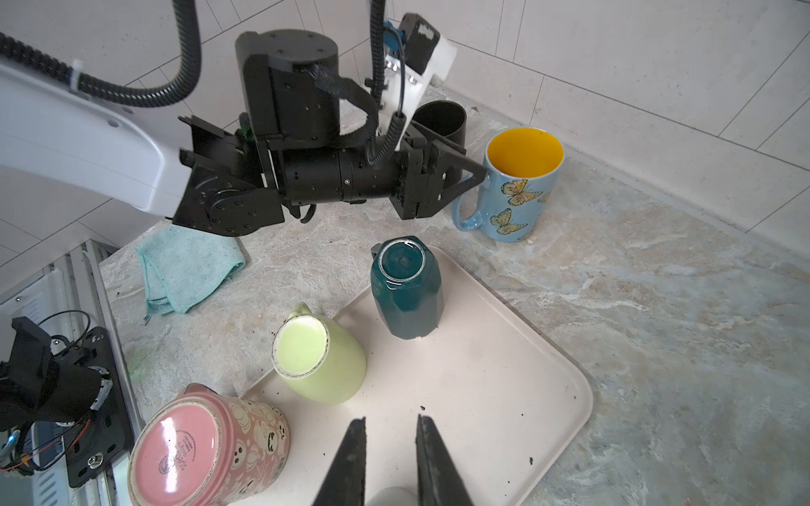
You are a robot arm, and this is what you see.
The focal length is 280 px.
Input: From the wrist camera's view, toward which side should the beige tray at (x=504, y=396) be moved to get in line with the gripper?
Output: Left.
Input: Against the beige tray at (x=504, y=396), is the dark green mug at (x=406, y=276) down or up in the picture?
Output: Up.
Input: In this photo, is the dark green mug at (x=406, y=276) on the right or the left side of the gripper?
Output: Right.
